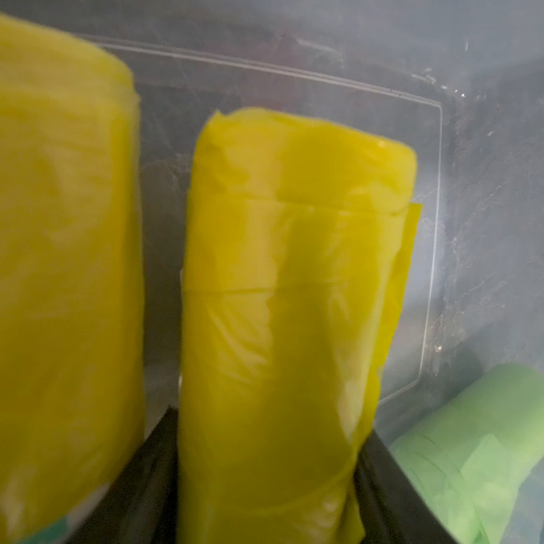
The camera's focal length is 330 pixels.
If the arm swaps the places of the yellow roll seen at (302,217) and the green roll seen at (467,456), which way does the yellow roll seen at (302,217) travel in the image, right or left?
Right.
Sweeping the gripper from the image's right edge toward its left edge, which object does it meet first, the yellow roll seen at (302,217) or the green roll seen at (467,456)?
The green roll.
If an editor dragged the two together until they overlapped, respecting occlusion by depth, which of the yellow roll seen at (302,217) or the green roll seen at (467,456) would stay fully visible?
The yellow roll.
